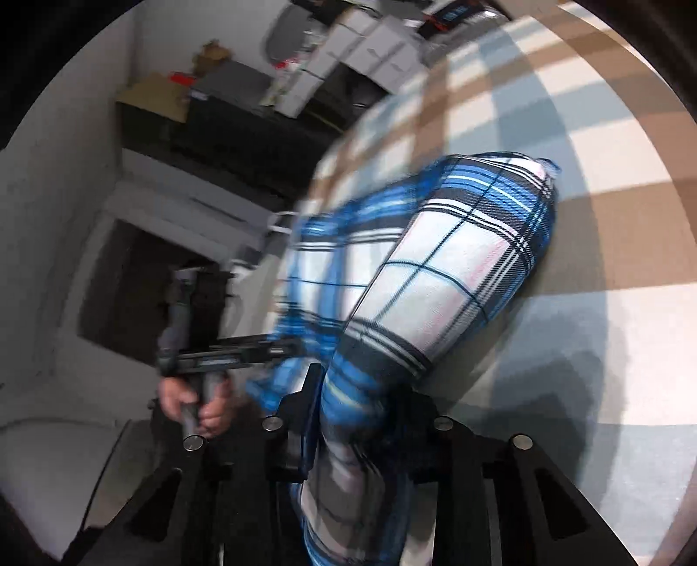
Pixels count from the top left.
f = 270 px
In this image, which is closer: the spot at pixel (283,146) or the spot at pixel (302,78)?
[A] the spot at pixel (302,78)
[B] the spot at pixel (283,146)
[A] the spot at pixel (302,78)
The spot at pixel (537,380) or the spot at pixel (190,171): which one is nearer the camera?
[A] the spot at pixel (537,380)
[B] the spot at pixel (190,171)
[A] the spot at pixel (537,380)
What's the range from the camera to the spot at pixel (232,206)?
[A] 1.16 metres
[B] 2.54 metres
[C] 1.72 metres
[B] 2.54 metres
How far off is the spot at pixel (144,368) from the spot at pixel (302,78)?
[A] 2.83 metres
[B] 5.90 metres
[A] 2.83 metres
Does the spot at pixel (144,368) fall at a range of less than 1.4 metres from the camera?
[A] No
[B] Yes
[A] No
